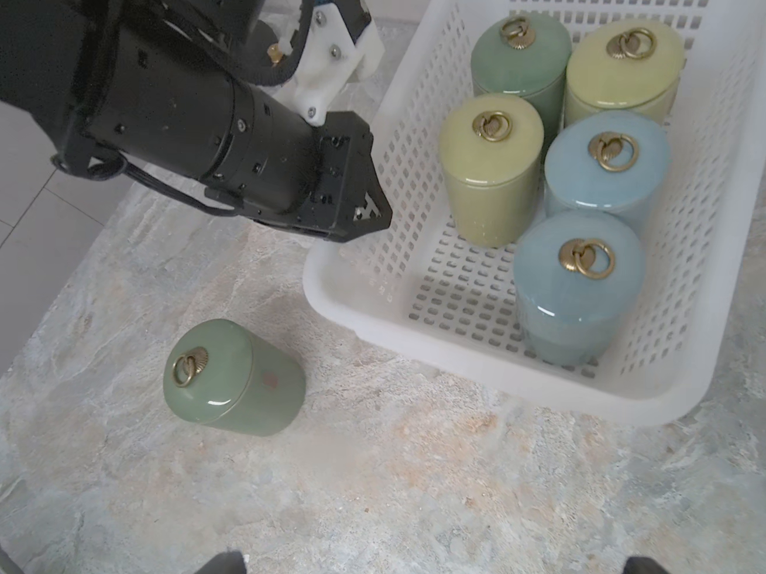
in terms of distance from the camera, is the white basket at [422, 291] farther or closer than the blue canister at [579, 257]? farther
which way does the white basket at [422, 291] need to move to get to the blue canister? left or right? right
